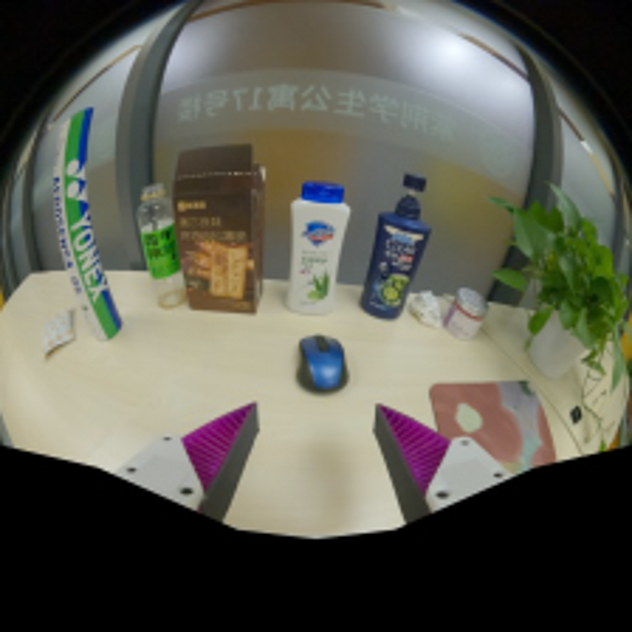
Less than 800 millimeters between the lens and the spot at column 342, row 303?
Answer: yep
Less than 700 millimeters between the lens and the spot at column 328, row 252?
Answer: yep
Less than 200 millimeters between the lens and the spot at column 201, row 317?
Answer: nope
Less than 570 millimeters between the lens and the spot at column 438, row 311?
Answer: yep
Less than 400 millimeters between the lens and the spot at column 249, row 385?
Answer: yep
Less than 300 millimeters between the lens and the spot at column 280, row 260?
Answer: nope
